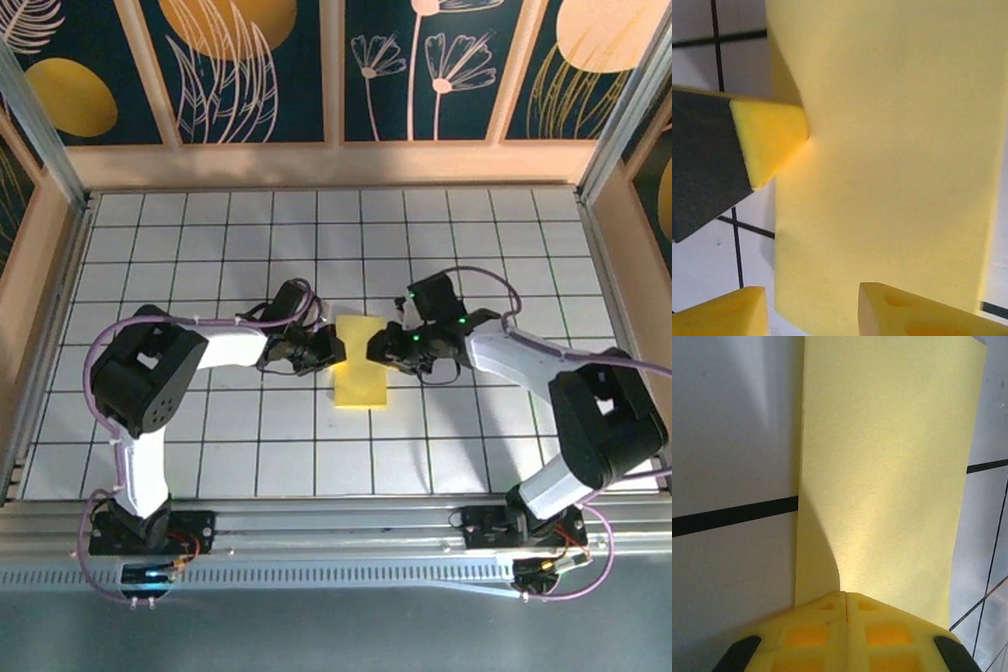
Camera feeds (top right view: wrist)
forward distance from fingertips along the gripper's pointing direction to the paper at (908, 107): 6 centimetres
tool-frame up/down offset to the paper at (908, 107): Up: 3 centimetres
